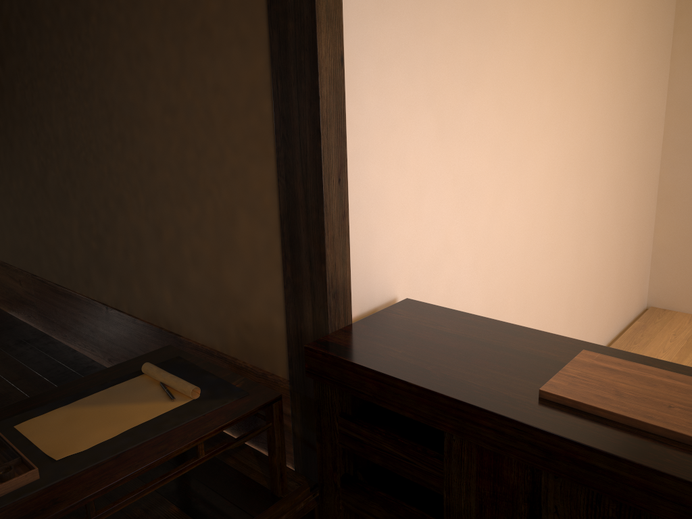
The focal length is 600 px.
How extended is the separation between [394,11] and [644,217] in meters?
3.10

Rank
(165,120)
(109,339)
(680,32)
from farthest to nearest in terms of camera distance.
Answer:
(680,32)
(109,339)
(165,120)

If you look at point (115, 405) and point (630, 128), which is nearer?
point (115, 405)

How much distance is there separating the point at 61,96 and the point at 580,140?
249 cm

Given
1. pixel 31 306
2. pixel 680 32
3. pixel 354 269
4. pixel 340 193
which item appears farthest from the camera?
pixel 680 32

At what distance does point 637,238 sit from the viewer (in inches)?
162

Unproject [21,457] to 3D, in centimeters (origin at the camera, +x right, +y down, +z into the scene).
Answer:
(-80, 53, 147)

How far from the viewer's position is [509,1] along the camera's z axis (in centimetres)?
233

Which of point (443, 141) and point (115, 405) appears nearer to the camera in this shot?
point (115, 405)

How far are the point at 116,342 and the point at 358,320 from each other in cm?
138

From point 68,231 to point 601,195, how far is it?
112 inches

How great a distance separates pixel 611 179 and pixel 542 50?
127 centimetres

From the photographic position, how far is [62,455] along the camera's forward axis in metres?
1.51

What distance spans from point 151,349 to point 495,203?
5.07 ft

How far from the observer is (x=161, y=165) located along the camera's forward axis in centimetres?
216

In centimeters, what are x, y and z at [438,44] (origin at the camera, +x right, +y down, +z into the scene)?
(31, -66, 201)

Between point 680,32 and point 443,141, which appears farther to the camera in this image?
point 680,32

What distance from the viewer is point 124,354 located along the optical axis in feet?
8.69

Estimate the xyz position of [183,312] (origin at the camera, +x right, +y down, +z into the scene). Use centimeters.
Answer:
(-62, 27, 227)

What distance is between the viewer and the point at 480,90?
226 centimetres

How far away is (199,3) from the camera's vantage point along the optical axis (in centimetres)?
184

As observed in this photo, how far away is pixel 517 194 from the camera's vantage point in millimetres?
2617

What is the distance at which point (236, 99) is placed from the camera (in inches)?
71.6
